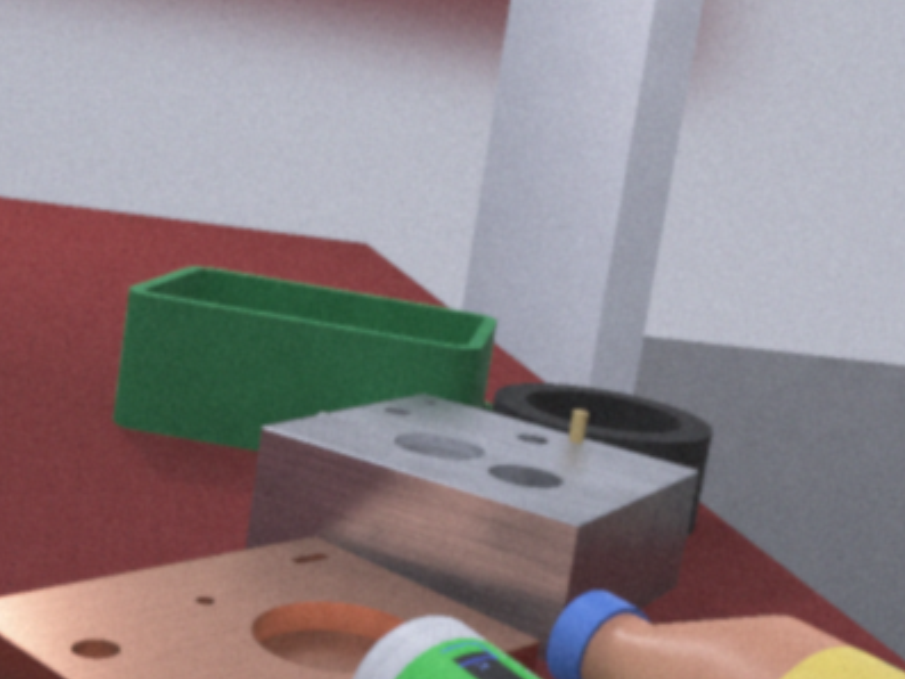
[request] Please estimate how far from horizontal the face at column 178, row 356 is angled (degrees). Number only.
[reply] 90
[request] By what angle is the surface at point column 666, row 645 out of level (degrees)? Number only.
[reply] 44
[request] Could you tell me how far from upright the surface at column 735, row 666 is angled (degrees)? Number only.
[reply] 52
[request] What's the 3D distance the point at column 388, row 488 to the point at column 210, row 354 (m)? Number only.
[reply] 0.200
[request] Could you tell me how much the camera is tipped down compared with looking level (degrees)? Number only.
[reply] 10
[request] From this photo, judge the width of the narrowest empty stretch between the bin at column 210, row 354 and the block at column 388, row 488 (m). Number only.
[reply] 0.035
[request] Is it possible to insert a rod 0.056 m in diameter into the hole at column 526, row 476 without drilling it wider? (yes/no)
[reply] no
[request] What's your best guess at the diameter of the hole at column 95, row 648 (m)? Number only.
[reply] 0.014
